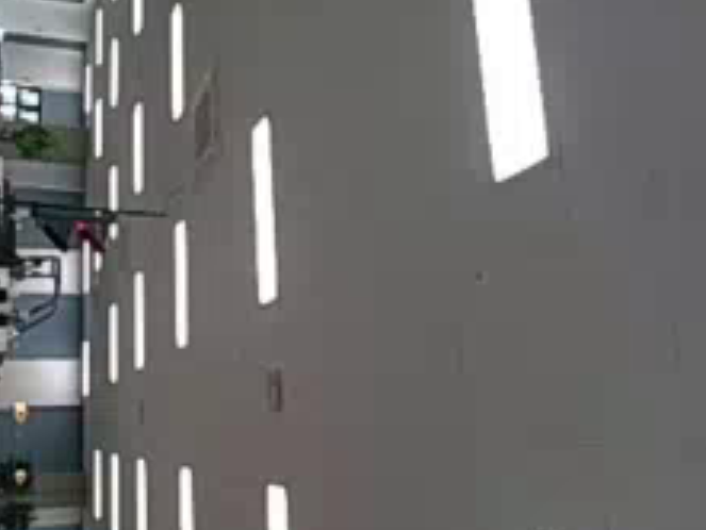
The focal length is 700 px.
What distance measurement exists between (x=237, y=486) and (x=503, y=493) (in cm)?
297.3

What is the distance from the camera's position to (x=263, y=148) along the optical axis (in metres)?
4.750

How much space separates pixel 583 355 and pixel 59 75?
41.503ft

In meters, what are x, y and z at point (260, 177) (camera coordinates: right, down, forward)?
(-0.648, -0.603, 4.761)

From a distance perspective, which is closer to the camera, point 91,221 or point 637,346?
point 637,346

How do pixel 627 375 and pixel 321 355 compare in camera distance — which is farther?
pixel 321 355

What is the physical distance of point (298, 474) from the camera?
3978 mm

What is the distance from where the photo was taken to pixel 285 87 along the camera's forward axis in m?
4.465

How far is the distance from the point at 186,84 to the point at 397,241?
444.5cm

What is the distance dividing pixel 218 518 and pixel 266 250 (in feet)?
7.555

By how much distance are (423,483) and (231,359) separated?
266.7cm

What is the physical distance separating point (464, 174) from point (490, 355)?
0.691 metres

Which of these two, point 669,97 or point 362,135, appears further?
point 362,135

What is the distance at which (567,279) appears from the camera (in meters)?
2.219

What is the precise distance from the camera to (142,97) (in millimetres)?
8831

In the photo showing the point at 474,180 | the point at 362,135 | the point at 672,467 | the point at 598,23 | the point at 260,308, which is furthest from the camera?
the point at 260,308

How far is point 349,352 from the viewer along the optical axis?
3.508 meters

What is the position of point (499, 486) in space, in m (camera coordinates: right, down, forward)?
(0.494, 0.766, 2.456)

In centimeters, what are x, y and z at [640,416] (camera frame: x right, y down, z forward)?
(75.0, 40.6, 195.7)

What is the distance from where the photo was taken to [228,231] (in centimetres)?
542.6

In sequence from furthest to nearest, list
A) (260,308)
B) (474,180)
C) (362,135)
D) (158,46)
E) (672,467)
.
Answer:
(158,46), (260,308), (362,135), (474,180), (672,467)

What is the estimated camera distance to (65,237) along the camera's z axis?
21.209 feet

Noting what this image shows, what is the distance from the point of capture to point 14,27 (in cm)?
1238.4
